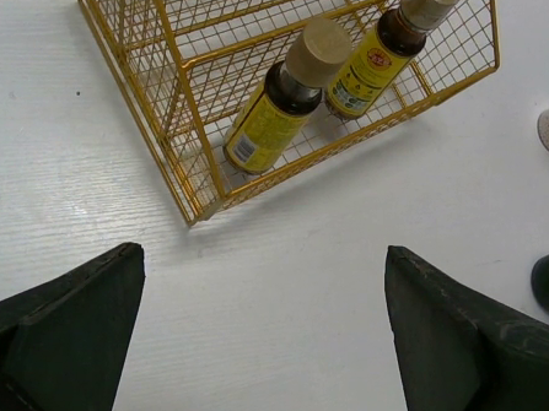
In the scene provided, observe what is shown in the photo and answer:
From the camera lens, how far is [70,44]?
0.395 m

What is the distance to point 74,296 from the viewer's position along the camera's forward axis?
102 millimetres

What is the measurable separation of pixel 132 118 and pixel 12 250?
0.137 m

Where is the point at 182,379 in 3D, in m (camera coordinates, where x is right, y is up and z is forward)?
(-0.070, -0.133, 0.368)

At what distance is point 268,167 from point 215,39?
0.494 feet

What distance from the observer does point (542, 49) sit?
57.5 centimetres

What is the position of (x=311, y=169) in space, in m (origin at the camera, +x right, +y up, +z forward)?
(0.034, 0.032, 0.440)

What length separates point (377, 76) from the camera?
35.5cm

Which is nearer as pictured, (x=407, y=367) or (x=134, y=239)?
(x=407, y=367)

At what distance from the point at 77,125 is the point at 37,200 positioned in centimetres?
6.7

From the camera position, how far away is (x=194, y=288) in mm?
385

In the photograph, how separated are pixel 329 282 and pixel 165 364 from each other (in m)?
0.152

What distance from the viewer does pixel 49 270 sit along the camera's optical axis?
1.166ft

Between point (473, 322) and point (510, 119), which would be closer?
point (473, 322)

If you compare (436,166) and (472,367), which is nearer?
(472,367)

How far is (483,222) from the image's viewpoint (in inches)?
19.28

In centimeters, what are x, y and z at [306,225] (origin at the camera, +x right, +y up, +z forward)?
(2.8, -1.7, 42.7)

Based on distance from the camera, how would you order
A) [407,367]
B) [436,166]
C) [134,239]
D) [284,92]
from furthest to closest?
[436,166], [134,239], [284,92], [407,367]

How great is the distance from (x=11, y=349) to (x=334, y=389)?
1.189ft

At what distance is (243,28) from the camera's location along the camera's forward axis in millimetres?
447

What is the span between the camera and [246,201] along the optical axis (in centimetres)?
41.5

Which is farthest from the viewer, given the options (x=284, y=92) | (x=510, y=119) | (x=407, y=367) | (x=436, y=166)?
(x=510, y=119)

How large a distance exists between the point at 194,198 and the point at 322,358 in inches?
6.84
